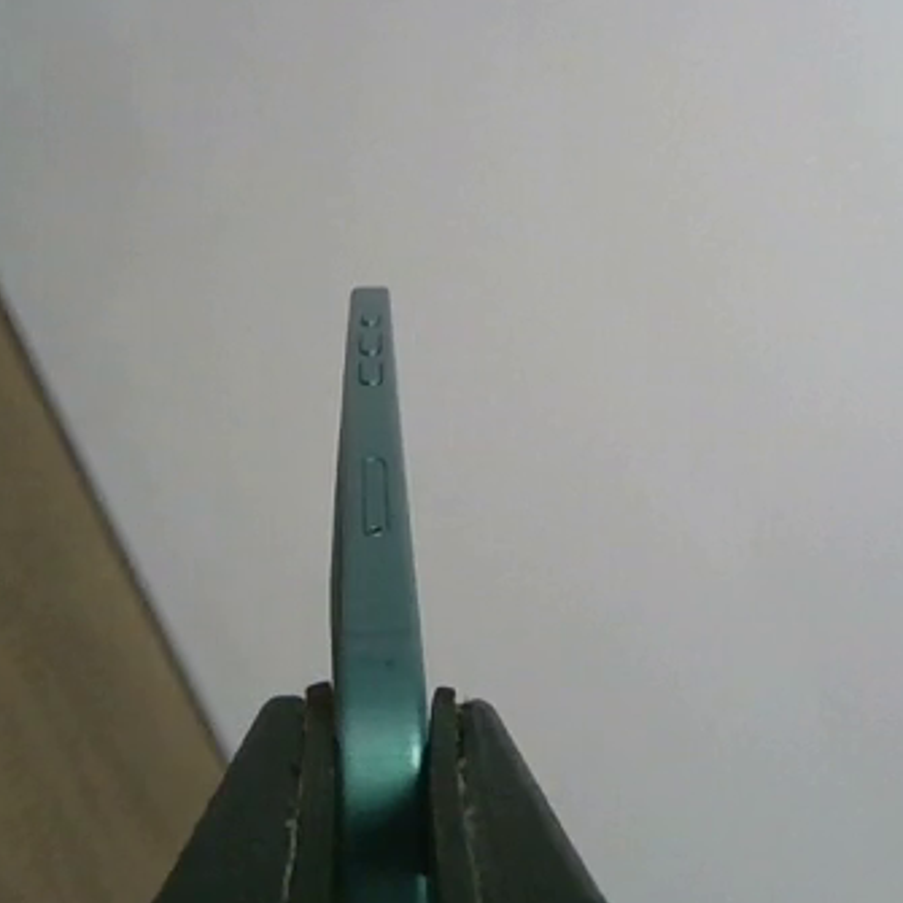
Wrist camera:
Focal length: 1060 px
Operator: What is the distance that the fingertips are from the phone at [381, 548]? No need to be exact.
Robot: Approx. 2 cm.
